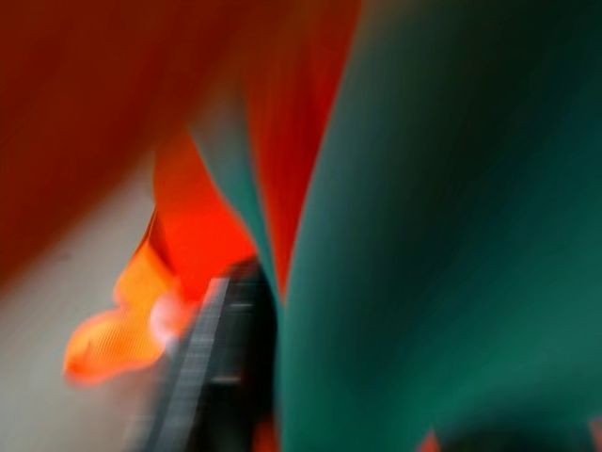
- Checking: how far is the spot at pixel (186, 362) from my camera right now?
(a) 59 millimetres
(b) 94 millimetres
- (a) 59 millimetres
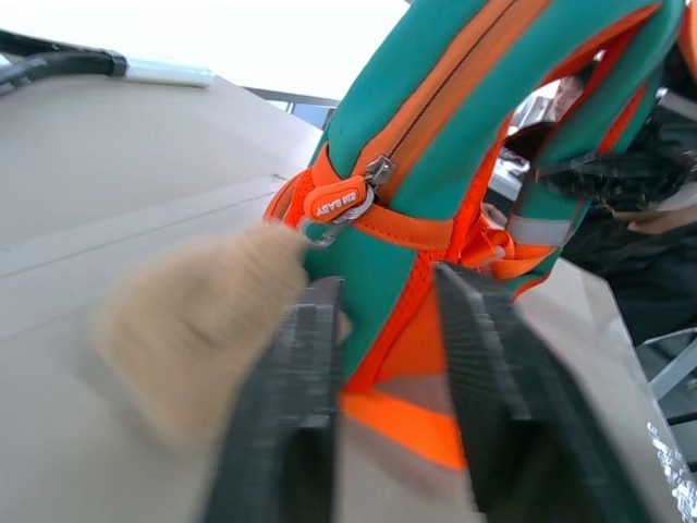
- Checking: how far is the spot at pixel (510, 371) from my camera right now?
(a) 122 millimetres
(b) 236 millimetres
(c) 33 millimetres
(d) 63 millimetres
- (d) 63 millimetres
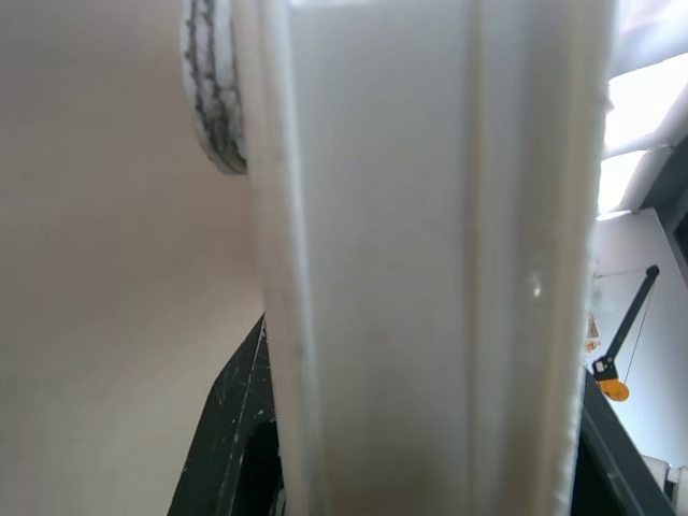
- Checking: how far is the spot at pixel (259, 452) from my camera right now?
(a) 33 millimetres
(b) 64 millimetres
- (b) 64 millimetres
